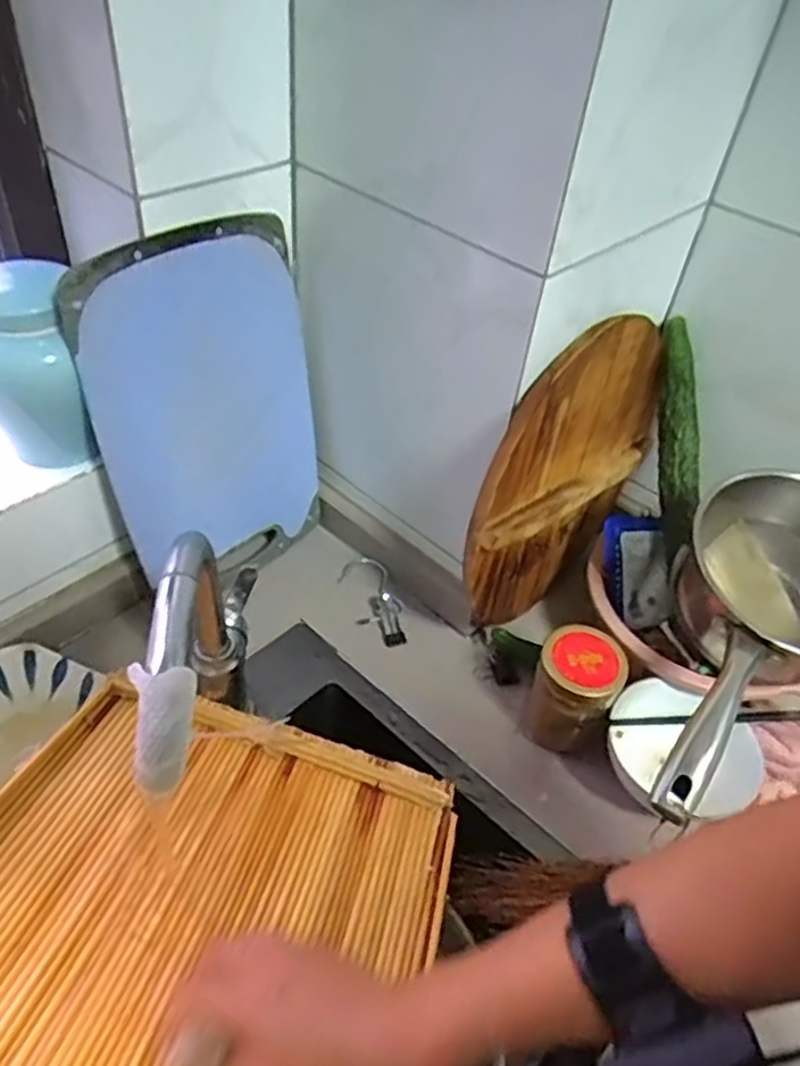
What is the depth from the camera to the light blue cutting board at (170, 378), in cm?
68.4
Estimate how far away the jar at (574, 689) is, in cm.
65.1
